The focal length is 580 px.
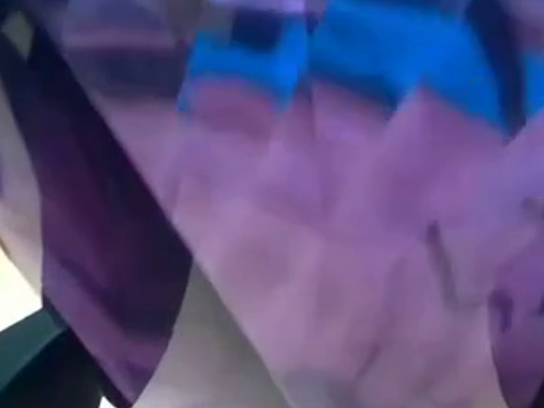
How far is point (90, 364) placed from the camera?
87 millimetres

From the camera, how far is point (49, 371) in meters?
0.075

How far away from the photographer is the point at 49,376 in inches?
2.96

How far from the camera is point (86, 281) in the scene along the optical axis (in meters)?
0.069
